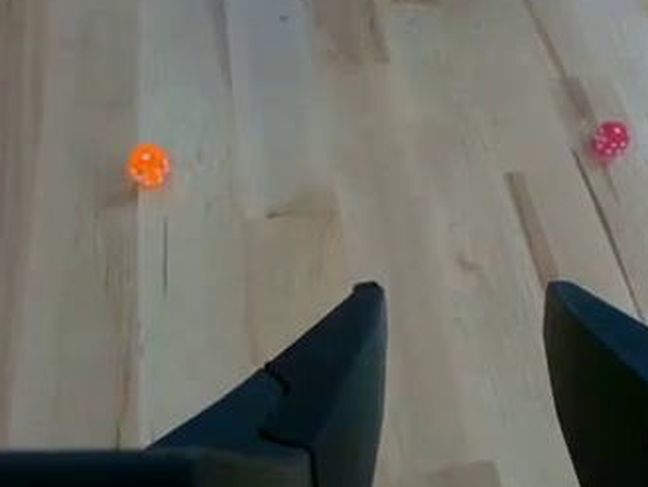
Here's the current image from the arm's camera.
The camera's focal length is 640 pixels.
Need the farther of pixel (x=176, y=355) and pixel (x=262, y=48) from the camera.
Pixel (x=262, y=48) lies farther out.
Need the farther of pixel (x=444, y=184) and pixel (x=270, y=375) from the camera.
Pixel (x=444, y=184) lies farther out.
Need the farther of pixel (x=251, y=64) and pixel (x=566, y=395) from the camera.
Pixel (x=251, y=64) lies farther out.
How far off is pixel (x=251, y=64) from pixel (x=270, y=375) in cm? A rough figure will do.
That's roughly 30cm.
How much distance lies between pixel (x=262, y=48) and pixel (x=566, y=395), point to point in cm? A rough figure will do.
~30cm
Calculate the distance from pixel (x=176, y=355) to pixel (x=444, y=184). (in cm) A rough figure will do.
Just about 15cm.
